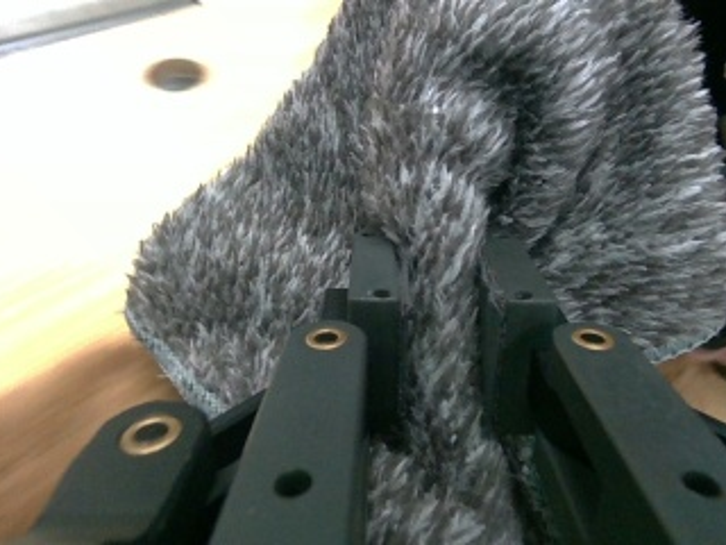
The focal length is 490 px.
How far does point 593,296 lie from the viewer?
0.115 m

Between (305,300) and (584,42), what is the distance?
0.294ft

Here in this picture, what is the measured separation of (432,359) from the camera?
0.310 ft

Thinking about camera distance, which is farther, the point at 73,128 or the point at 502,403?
the point at 73,128

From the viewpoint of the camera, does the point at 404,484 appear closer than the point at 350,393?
No

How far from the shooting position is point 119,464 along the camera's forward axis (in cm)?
5.9

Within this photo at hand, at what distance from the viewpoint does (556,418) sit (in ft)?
0.248

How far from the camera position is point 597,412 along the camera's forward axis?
0.199ft

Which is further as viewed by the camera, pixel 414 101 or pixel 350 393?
pixel 414 101

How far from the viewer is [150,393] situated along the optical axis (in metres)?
0.242

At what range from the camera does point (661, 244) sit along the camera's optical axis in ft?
0.354

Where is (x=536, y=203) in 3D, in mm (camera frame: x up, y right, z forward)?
(16, 40, 110)

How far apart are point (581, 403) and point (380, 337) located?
0.116 feet

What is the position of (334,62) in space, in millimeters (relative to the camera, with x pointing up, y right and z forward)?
(57, -7, 133)

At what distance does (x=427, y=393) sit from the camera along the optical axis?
9.4cm

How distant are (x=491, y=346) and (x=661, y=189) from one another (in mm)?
58

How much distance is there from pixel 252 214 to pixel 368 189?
0.056 m

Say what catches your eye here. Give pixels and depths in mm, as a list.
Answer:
- grey furry cloth [463,180]: 99 mm
